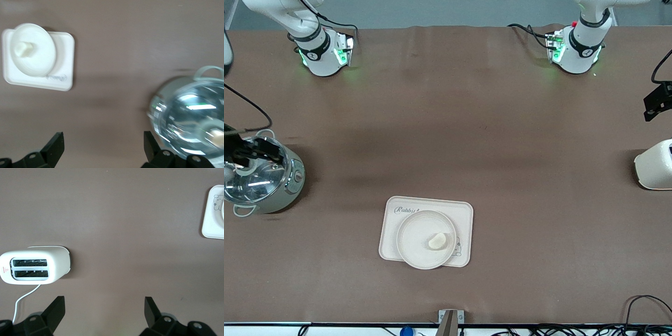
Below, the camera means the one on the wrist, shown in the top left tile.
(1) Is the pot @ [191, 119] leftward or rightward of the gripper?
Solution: The answer is right.
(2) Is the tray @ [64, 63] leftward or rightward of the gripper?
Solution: The answer is left.
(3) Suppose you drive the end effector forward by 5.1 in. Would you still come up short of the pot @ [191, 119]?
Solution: yes
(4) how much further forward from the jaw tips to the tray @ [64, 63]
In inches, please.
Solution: Close to 14.9 in.
